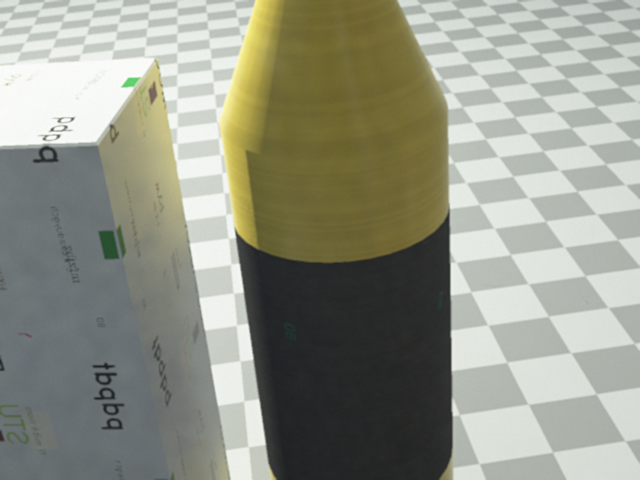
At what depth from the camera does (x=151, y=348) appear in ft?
0.95

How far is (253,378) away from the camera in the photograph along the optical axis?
0.49m

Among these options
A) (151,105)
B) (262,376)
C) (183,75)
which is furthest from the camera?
(183,75)

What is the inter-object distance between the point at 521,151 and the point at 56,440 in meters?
0.48

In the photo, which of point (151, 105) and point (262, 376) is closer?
point (151, 105)

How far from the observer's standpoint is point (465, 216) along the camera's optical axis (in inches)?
24.57

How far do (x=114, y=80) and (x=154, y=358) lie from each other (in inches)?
3.44

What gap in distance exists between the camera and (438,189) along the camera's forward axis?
304 millimetres

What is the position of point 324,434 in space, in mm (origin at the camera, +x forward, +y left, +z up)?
(334, -2, -69)

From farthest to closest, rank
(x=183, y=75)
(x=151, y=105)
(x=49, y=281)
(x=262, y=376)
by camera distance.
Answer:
(x=183, y=75), (x=262, y=376), (x=151, y=105), (x=49, y=281)

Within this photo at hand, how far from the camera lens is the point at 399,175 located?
0.29 metres

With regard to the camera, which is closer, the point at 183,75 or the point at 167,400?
the point at 167,400

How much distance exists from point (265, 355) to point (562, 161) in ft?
1.36

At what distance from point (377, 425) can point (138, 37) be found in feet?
2.60

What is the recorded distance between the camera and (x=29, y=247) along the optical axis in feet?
0.87

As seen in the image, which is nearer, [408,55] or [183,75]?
[408,55]

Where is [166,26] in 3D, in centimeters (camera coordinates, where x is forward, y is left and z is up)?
(106.3, 17.4, 24.2)

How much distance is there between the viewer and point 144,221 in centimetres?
28.7

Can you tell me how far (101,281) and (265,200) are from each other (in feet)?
0.19

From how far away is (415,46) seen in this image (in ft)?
0.96

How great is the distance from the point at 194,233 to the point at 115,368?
351 mm

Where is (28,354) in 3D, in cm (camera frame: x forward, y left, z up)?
(28.6, 8.9, -3.5)

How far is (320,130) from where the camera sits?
0.912 feet
